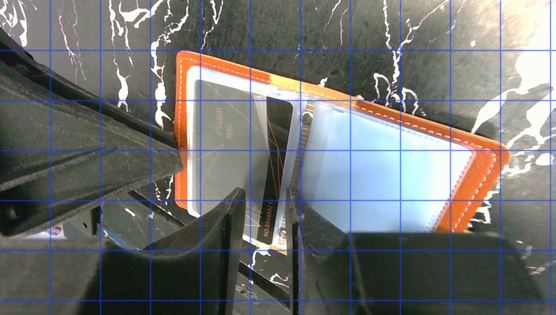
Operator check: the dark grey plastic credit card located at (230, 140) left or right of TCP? From what I can see, left.
